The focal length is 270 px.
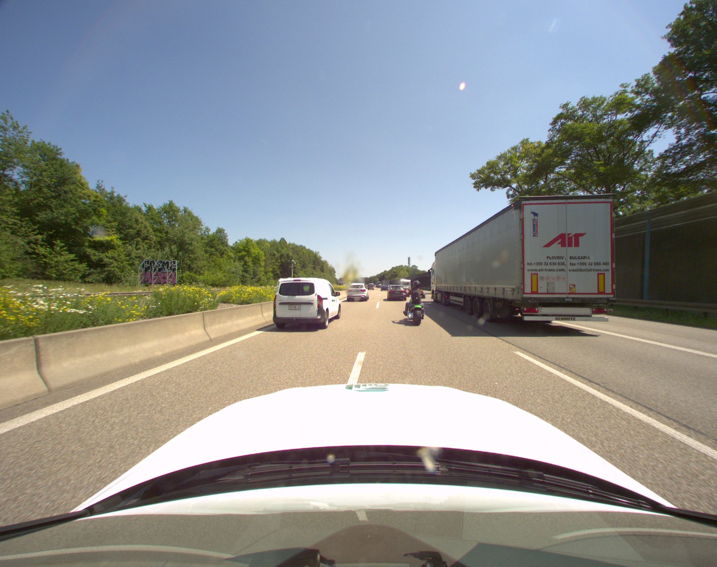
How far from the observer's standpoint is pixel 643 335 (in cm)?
763

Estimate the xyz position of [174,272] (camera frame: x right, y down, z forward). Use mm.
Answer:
(-22777, -1120, 32253)

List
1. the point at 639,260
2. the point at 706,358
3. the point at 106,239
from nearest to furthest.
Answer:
the point at 706,358 < the point at 639,260 < the point at 106,239

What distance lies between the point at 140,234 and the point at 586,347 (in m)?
55.9

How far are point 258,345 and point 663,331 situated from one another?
11.9 m

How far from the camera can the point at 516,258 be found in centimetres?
805

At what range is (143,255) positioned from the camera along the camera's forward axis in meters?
36.7

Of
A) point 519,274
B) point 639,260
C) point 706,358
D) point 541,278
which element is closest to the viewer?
point 706,358

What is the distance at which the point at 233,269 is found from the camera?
181 ft

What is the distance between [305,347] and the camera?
21.5ft

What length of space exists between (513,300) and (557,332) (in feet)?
4.81

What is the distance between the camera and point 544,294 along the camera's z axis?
7429 mm

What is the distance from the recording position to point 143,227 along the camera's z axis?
44.2 m

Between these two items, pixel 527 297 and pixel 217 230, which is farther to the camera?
pixel 217 230

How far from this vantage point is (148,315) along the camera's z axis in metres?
6.84

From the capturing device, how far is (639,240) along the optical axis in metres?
13.5

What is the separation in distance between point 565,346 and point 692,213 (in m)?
11.0

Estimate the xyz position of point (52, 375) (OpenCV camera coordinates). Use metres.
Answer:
(-4.59, 1.35, 3.96)

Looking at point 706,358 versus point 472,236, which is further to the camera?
point 472,236

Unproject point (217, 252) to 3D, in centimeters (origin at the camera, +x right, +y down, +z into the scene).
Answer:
(-3724, -748, 6817)

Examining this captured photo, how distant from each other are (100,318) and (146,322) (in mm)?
795

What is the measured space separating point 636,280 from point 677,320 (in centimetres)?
426
